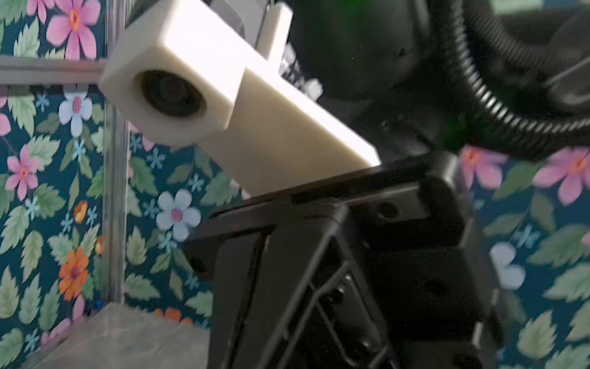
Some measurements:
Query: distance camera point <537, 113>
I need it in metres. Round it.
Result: 0.23 m
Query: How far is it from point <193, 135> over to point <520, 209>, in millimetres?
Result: 695 mm
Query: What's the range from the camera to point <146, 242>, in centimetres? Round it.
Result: 84 cm
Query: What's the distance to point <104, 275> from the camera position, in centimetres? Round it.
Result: 82 cm
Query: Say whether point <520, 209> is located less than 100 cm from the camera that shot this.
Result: Yes
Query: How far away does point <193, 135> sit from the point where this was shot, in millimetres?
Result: 133 mm
